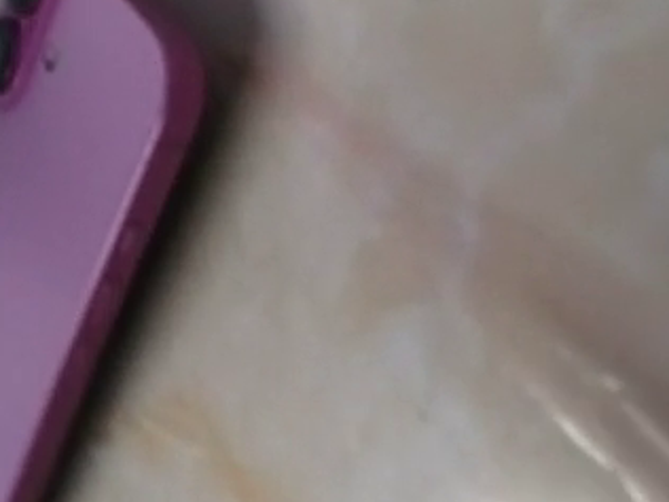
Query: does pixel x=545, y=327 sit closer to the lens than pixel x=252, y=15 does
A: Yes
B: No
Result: A
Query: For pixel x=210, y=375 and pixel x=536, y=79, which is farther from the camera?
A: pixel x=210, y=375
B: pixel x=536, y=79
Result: A
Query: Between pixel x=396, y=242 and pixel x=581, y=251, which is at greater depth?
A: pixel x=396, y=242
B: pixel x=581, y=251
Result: A
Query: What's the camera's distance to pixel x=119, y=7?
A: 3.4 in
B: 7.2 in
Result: B
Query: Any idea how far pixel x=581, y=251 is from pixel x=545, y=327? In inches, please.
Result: 0.4 in
